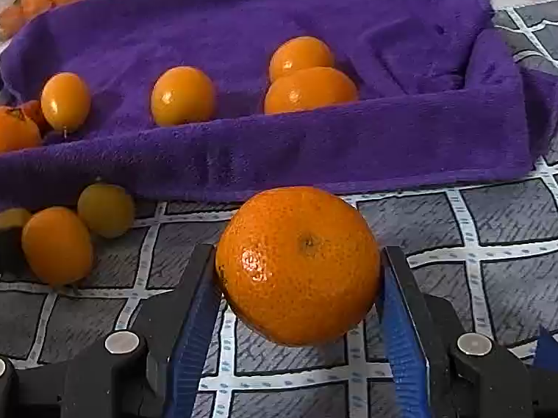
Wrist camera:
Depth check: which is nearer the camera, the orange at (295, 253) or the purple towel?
the orange

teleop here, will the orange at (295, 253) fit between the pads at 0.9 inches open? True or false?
false

